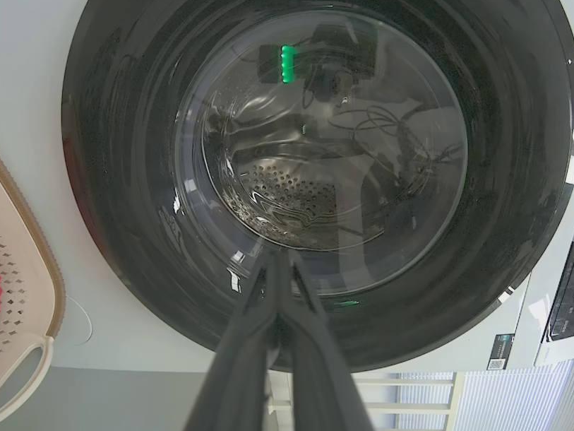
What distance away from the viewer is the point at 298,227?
40.6cm

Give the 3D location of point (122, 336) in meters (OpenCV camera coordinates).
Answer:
(-0.225, 0.166, 0.481)

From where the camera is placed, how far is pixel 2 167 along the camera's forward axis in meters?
0.341

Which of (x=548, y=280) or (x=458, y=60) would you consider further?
(x=548, y=280)

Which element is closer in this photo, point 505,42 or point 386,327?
point 505,42

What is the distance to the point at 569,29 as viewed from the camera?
25.0 cm

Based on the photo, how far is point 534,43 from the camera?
10.12 inches

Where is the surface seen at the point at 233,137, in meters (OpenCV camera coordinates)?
(-0.056, -0.082, 0.360)

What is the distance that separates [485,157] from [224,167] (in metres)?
0.258

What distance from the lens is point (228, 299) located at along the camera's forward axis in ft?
1.284

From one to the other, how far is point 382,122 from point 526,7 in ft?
0.467

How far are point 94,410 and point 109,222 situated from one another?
0.515 m

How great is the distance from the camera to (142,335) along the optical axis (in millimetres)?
476

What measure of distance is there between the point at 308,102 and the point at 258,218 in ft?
0.474

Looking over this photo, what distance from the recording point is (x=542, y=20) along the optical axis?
249 mm

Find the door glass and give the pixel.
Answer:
(323, 157)

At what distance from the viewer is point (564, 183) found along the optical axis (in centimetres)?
29.8
